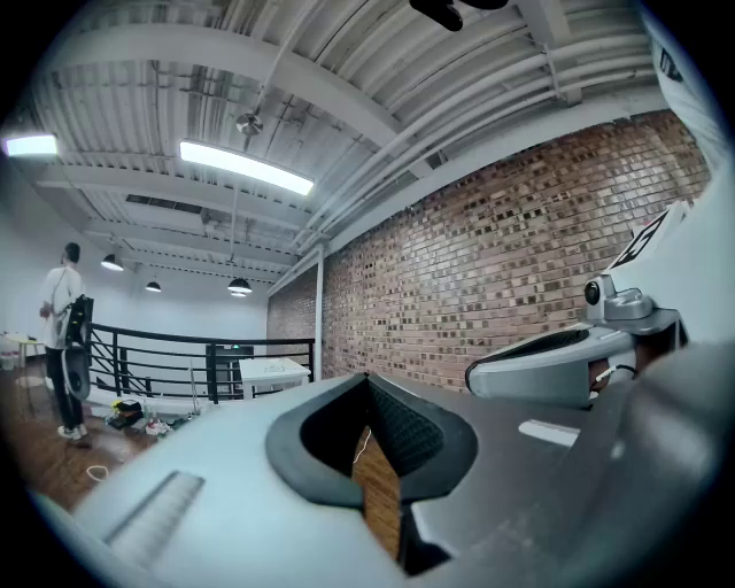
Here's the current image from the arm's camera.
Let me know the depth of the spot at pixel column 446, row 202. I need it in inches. 53.6
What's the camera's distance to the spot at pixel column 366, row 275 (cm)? 207.4
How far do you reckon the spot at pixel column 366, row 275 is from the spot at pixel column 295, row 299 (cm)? 267.3
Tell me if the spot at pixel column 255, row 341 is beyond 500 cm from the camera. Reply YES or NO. NO
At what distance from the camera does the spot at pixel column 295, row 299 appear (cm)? 405.9
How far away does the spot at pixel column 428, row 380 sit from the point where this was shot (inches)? 51.3
